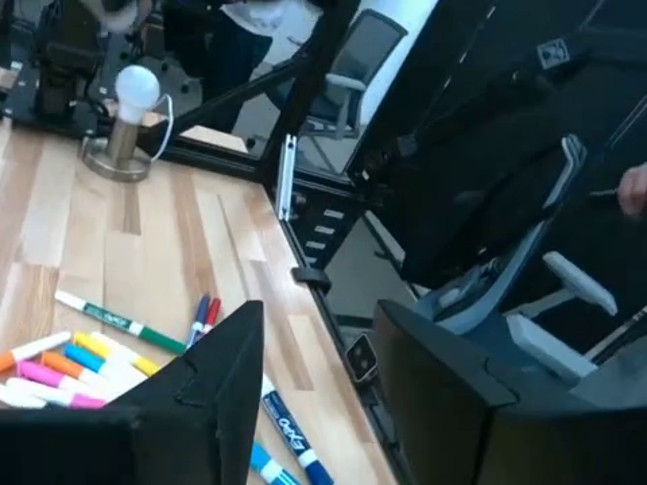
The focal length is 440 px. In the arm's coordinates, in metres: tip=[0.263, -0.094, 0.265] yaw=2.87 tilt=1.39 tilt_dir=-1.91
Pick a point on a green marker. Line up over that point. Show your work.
Green marker: at (66, 298)
Spot straight below the gripper: below the image
Error right in the image ≈ -0.143 m
Error up in the image ≈ 0.257 m
Image right, in the arm's axes = (cos(yaw), sin(yaw)) = (cos(2.87), sin(2.87)) = (-0.963, 0.268)
Image up, in the arm's axes = (-sin(yaw), cos(yaw)) = (-0.268, -0.963)
Move = error right · image right + error up · image up = -0.143 · (-0.963, 0.268) + 0.257 · (-0.268, -0.963) = (0.069, -0.286) m
New position = tip + move = (0.263, -0.094) + (0.069, -0.286) = (0.332, -0.380) m
Distance to move = √(0.069² + (-0.286)²) = 0.294 m
Lined up before the move (within 0.02 m)? 0.294 ≥ 0.02, so no
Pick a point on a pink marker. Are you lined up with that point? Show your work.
Pink marker: at (33, 371)
Spot straight below the gripper: below the image
Error right in the image ≈ -0.130 m
Error up in the image ≈ 0.162 m
Image right, in the arm's axes = (cos(yaw), sin(yaw)) = (cos(2.87), sin(2.87)) = (-0.963, 0.268)
Image up, in the arm's axes = (-sin(yaw), cos(yaw)) = (-0.268, -0.963)
Move = error right · image right + error up · image up = -0.130 · (-0.963, 0.268) + 0.162 · (-0.268, -0.963) = (0.082, -0.191) m
New position = tip + move = (0.263, -0.094) + (0.082, -0.191) = (0.345, -0.285) m
Distance to move = √(0.082² + (-0.191)²) = 0.208 m
Lined up (within 0.02 m)? 0.208 ≥ 0.02, so no
